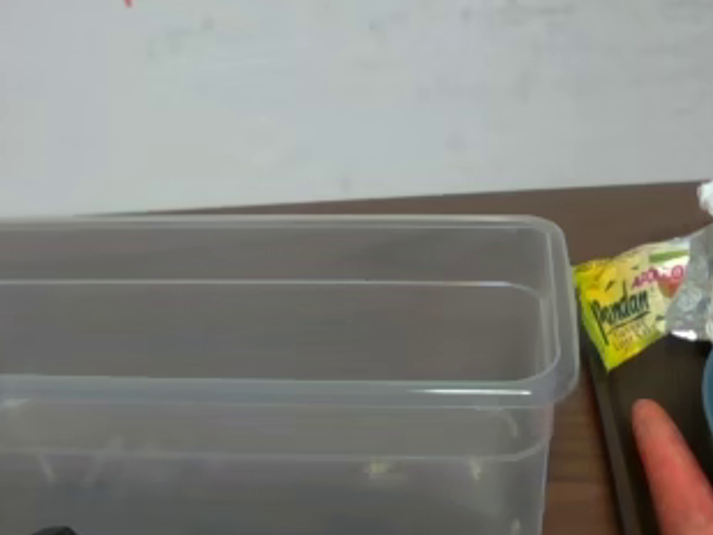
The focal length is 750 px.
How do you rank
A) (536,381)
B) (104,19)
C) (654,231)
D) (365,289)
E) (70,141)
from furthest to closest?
(70,141) > (104,19) > (654,231) > (365,289) > (536,381)

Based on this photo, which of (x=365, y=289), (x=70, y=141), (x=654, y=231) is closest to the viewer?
(x=365, y=289)

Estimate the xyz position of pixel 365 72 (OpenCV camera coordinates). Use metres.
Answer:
(0.009, -0.147, 0.577)

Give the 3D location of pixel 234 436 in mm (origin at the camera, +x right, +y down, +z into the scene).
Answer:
(-41, 58, 262)

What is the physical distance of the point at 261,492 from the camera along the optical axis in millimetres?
275

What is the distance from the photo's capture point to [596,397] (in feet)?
1.160

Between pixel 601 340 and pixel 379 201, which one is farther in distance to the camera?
pixel 379 201

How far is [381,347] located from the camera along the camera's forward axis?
375 mm

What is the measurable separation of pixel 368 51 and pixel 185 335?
27.9 centimetres

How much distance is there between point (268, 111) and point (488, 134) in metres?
0.172

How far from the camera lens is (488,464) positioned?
0.820ft

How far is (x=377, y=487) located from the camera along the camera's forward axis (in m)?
0.264

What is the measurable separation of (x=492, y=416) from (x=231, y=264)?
0.178m

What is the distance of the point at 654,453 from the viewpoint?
0.300 m

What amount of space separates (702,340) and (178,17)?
1.396 ft

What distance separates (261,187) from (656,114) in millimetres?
322

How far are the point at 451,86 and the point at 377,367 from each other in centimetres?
27.9

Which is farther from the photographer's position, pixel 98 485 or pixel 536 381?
pixel 98 485

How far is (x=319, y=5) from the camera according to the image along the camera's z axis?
557 millimetres

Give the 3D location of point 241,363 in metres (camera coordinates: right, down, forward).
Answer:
(-0.058, 0.050, 0.396)

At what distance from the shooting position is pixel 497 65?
0.566 m

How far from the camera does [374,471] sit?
0.260 m
